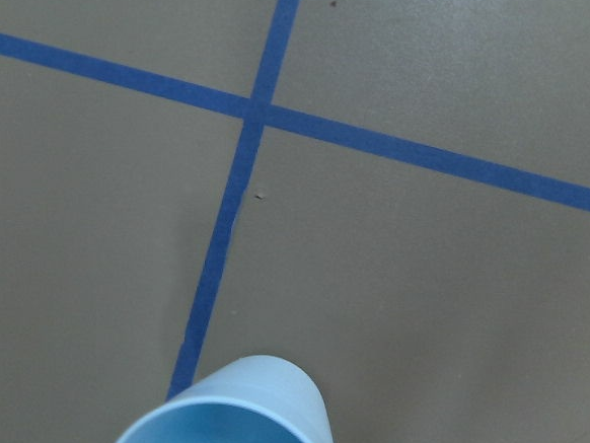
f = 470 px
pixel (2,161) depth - 22.6 centimeters
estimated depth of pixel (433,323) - 21.4 centimeters
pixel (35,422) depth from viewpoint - 22.5 centimeters
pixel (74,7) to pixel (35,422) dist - 20.1 centimeters
